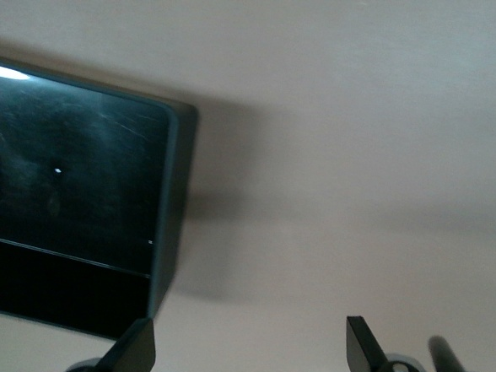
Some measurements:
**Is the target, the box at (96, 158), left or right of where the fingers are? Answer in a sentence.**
For alignment with the box at (96, 158), the direction of travel is left.

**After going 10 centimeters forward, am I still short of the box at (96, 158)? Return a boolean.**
True

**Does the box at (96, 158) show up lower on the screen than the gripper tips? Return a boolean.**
False.

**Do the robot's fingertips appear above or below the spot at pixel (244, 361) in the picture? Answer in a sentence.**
The robot's fingertips appear above the spot at pixel (244, 361) in the picture.

